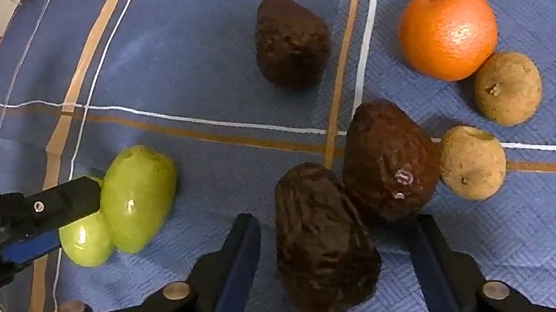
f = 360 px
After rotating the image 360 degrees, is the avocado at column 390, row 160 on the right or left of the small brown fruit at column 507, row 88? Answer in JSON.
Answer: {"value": "left"}
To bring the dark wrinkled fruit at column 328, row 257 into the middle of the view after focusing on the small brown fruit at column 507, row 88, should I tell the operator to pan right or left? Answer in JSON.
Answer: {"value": "left"}
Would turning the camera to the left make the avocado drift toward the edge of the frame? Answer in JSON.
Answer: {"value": "yes"}
